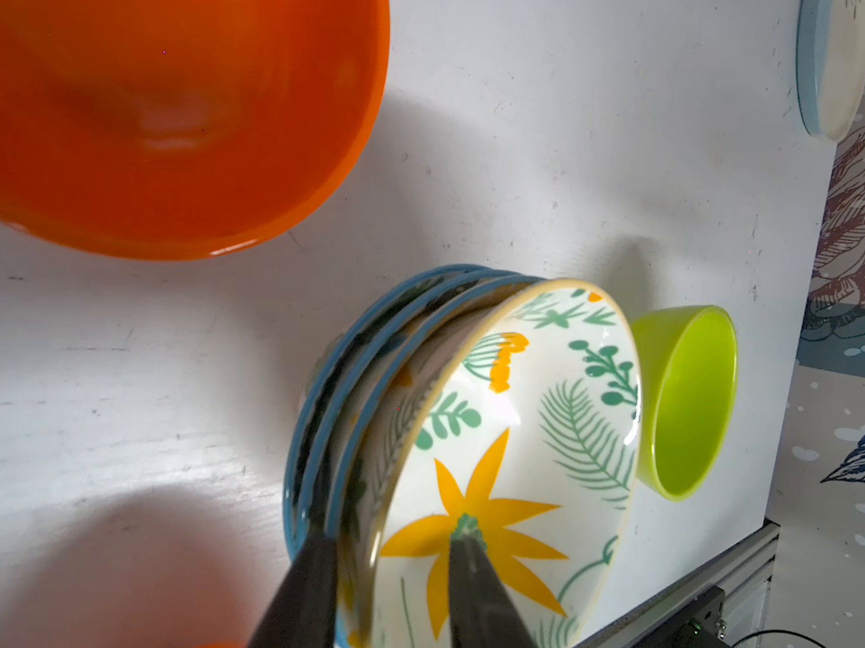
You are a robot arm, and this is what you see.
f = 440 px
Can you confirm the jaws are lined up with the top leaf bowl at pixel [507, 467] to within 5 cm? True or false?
False.
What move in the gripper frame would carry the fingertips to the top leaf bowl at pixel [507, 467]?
4.3 cm right, 4.3 cm down, 6.5 cm forward.
